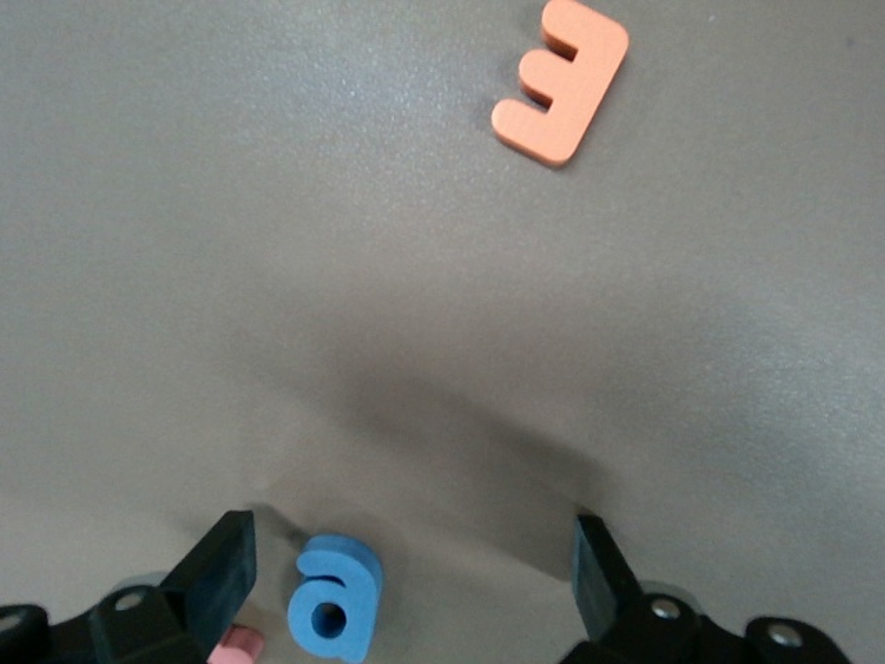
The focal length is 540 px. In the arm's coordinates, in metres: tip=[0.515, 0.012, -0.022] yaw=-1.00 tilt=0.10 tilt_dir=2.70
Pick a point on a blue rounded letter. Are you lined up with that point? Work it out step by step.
Blue rounded letter: pixel (333, 616)
Spot straight below the gripper: (413, 540)
Offset right in the image ≈ -0.021 m
Offset up in the image ≈ -0.015 m
Image right, in the arm's axes = (cos(yaw), sin(yaw)) = (cos(-1.00), sin(-1.00)) = (0.540, -0.841)
Image up, in the arm's axes = (-sin(yaw), cos(yaw)) = (0.841, 0.540)
Move = offset right × image right + offset up × image up = -0.021 × (0.540, -0.841) + (-0.015) × (0.841, 0.540) = (-0.024, 0.010) m
New position = tip + move = (0.515, 0.012) + (-0.024, 0.010) = (0.491, 0.022) m
Length of the move = √((-0.024)² + 0.010²) = 0.026 m
Lined up (within 0.02 m)? 0.026 ≥ 0.02, so no
